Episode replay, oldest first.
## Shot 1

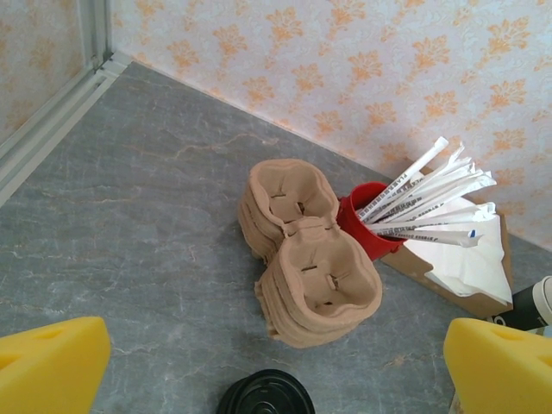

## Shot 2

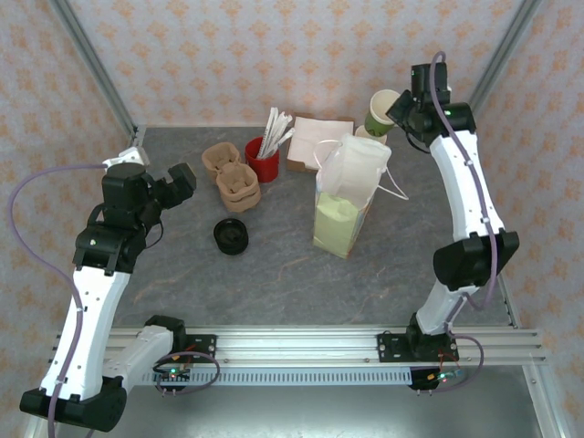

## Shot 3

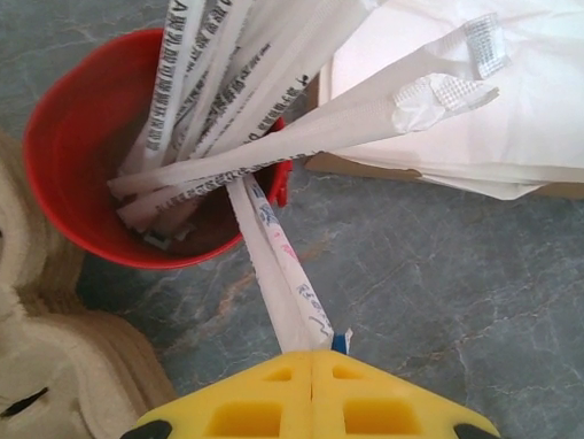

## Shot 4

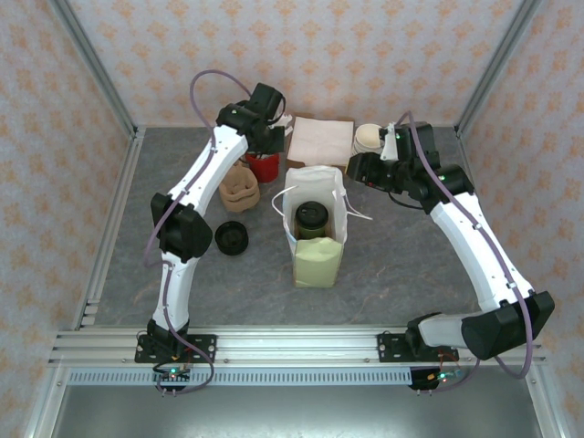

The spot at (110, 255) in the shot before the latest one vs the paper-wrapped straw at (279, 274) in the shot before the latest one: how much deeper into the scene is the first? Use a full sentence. Taking the paper-wrapped straw at (279, 274) in the shot before the latest one as the reference, the spot at (110, 255) in the shot before the latest one is farther away by 4.6 centimetres.
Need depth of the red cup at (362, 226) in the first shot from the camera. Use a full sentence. The distance between the lens and the red cup at (362, 226) in the first shot is 42.1 centimetres.
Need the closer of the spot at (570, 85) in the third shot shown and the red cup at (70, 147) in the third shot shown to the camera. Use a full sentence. For the spot at (570, 85) in the third shot shown versus the red cup at (70, 147) in the third shot shown, closer to the camera is the red cup at (70, 147) in the third shot shown.
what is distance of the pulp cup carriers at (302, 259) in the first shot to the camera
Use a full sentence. The camera sees the pulp cup carriers at (302, 259) in the first shot at a depth of 39.1 centimetres.
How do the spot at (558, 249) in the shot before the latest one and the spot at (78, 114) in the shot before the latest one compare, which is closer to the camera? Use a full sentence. Between the spot at (558, 249) in the shot before the latest one and the spot at (78, 114) in the shot before the latest one, the lens is nearest to the spot at (78, 114) in the shot before the latest one.
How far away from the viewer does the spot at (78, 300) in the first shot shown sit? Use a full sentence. Seen from the camera, the spot at (78, 300) in the first shot shown lies at a depth of 37.1 centimetres.
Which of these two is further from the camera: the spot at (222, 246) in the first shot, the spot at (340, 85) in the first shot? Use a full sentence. Looking at the spot at (222, 246) in the first shot and the spot at (340, 85) in the first shot, the one further back is the spot at (340, 85) in the first shot.
